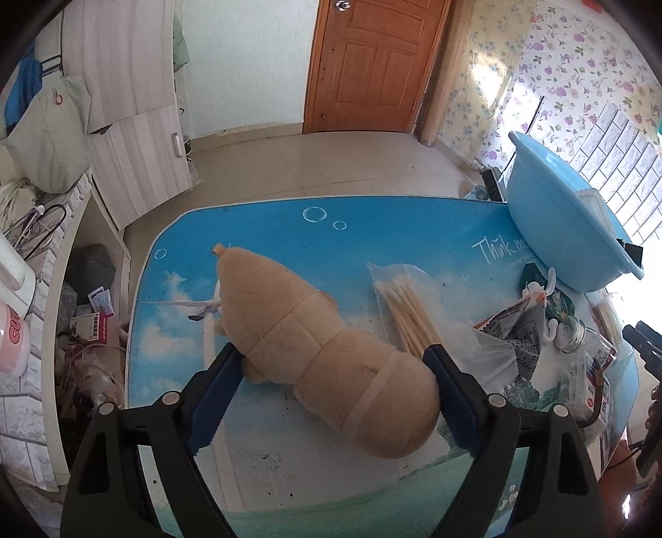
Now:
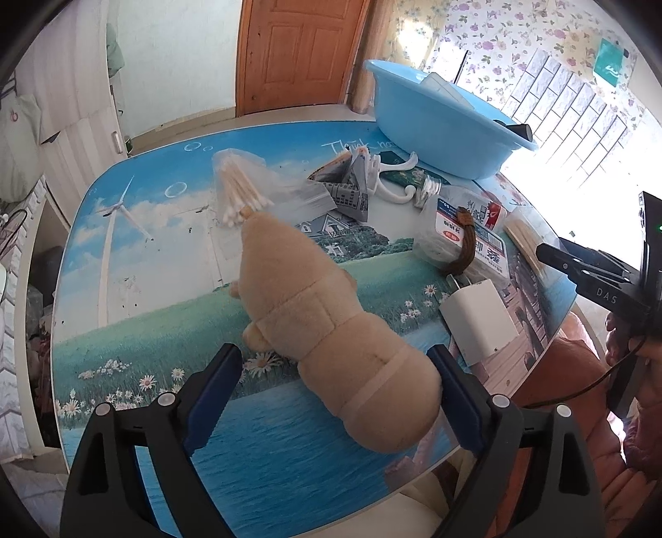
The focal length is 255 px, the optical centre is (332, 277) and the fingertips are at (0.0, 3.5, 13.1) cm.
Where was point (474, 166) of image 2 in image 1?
[592, 285]
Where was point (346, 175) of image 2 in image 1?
[524, 326]
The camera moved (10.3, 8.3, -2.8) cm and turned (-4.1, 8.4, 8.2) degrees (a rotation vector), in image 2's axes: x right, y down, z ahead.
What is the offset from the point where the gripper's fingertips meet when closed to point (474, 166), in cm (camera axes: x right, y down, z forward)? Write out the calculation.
In image 1: (592, 285)
Lens distortion: too large to triangulate
Depth ≈ 24.2 cm
Right of the camera ≈ 16.5 cm
Down from the camera ≈ -12.8 cm
From the fingertips = (right, down, depth) − fingertips = (16.5, -12.8, 24.2) − (0.0, 3.5, 13.1) = (16.5, -16.3, 11.1) cm
Between the fingers? no
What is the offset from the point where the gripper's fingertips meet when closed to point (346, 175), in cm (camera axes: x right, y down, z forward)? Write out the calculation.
In image 1: (524, 326)
Lens distortion: too large to triangulate
Depth ≈ 17.6 cm
Right of the camera ≈ 1.0 cm
Down from the camera ≈ -7.5 cm
From the fingertips = (right, down, depth) − fingertips = (1.0, -7.5, 17.6) − (0.0, 3.5, 13.1) = (1.0, -11.0, 4.5) cm
Between the fingers? no
